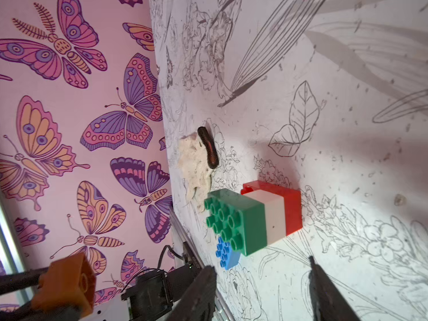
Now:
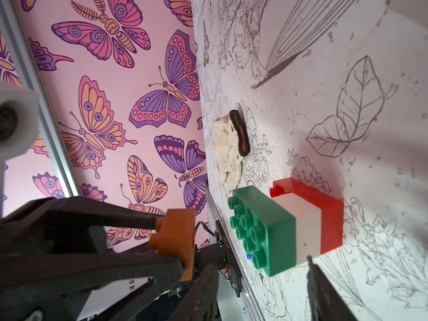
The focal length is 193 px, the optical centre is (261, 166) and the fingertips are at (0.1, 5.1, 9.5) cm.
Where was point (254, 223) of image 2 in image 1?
[230, 213]
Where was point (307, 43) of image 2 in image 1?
[263, 71]
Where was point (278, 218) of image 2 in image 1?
[250, 205]
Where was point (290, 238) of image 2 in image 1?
[261, 221]
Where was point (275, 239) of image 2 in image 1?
[249, 222]
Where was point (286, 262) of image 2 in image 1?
[259, 242]
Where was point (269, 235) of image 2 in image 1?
[244, 219]
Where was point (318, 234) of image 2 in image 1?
[283, 218]
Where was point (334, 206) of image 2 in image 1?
[294, 195]
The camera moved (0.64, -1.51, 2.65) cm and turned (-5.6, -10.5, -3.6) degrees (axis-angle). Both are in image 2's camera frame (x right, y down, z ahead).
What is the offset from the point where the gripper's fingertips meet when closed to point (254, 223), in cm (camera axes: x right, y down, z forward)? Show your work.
In image 1: (230, 213)
Lens distortion: small
Without the rotation = (230, 213) rotated by (5.6, 10.5, 3.6) degrees = (264, 192)
Shift in y = 192 - 223 = -31 px
Pixels from centre = 192 - 166 = 26 px
Depth = (focal length * move down - pixels from centre * move ahead) / shift = (193 * (-1.51) - 26 * 2.65) / (-31) = (-291.43 - 68.9) / (-31) = -360.33 / (-31) = 11.6 cm
Right of the camera: about -0.4 cm
Down from the camera: about 3.2 cm
From the fingertips = (right, down, depth) - fingertips = (-0.4, 3.2, 11.6) - (0.1, 5.1, 9.5) = (-0.5, -1.9, 2.1) cm
Between the fingers? no
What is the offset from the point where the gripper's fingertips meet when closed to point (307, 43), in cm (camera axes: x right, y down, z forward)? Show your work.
In image 1: (263, 71)
Lens distortion: small
Without the rotation = (263, 71) rotated by (5.6, 10.5, 3.6) degrees = (307, 45)
Shift in y = 45 - 43 = 2 px, too small to triangulate
Depth by eye: about 13.7 cm
Right of the camera: about 3.3 cm
Down from the camera: about -8.1 cm
From the fingertips = (right, down, depth) - fingertips = (3.3, -8.1, 13.7) - (0.1, 5.1, 9.5) = (3.2, -13.2, 4.2) cm
Between the fingers? no
